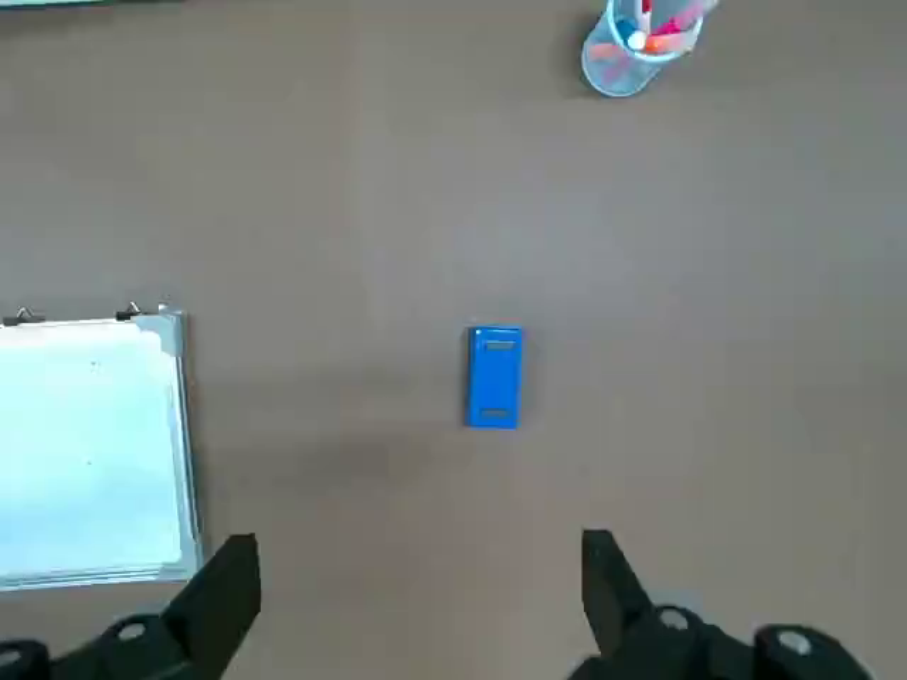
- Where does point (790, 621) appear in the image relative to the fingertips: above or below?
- below
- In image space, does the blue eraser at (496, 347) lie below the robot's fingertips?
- no
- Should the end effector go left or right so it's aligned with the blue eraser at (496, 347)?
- right
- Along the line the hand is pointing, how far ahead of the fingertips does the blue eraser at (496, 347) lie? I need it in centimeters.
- 42.4 cm
